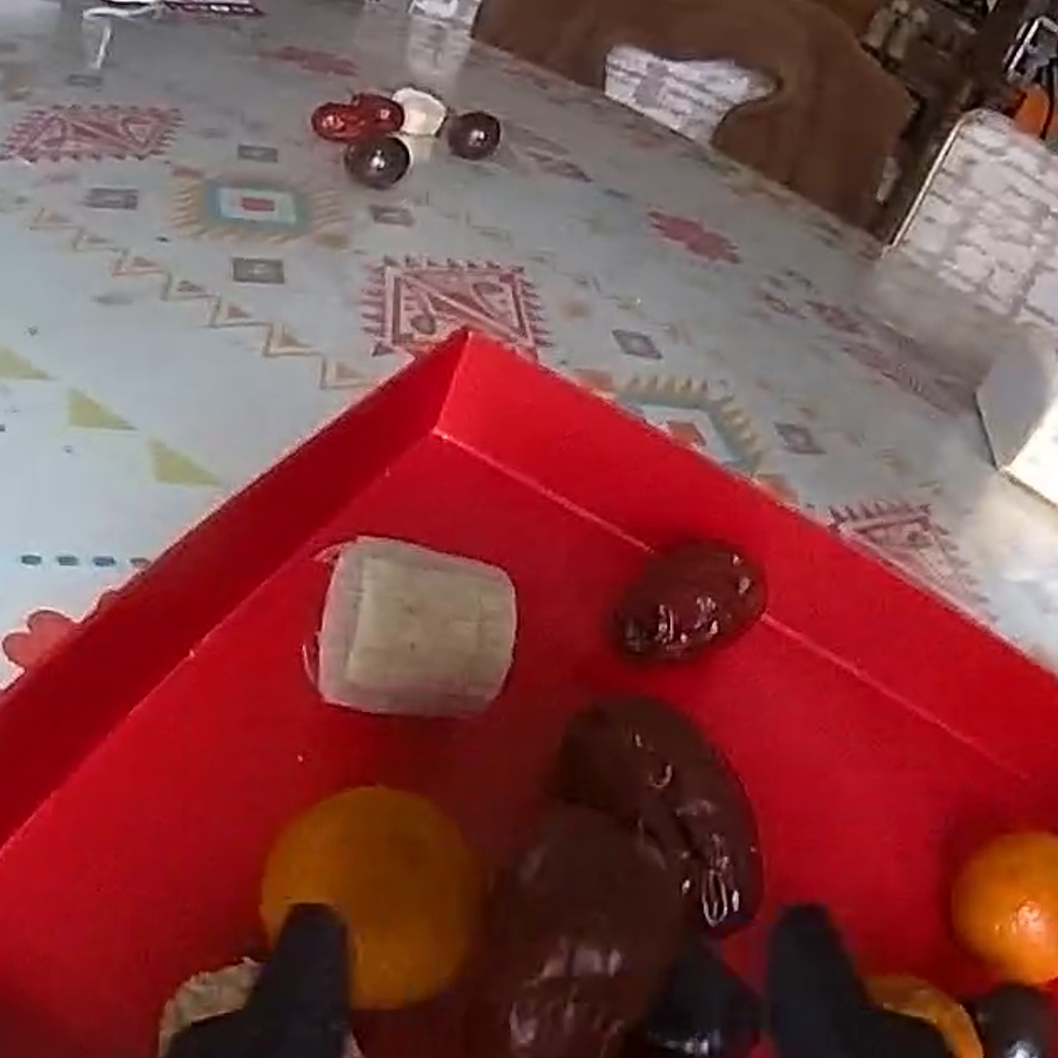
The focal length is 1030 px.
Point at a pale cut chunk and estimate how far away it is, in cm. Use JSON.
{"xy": [416, 631], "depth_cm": 18.3}
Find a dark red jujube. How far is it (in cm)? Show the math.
Position in the image: (574, 972)
Edges: (491, 900), (651, 1007)
Span in the image = √((651 - 491)² + (1007 - 900)²) = 192 px
True span ≈ 2.9 cm
Distance = focal length × true span / span in the image = 1030 × 2.9 / 192 = 15.6 cm
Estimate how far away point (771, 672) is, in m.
0.26
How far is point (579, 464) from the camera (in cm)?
27.0
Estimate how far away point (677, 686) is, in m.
0.24
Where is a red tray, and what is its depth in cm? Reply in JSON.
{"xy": [34, 855], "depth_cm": 15.3}
